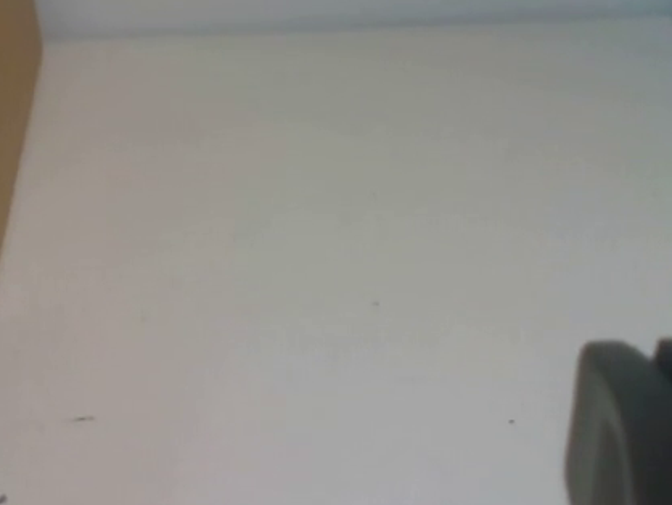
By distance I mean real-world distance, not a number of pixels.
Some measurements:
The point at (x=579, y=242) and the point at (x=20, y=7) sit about three hundred ninety millimetres from each other.
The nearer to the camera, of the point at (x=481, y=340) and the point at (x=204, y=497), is the point at (x=204, y=497).
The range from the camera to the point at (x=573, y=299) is four hundred fifty-seven millimetres.
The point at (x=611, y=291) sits four hundred sixty-three millimetres from the camera.
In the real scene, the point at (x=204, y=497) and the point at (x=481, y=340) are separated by one hundred forty-five millimetres, point to point.
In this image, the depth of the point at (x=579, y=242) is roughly four hundred ninety-nine millimetres.
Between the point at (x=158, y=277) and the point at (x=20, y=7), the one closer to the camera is the point at (x=158, y=277).
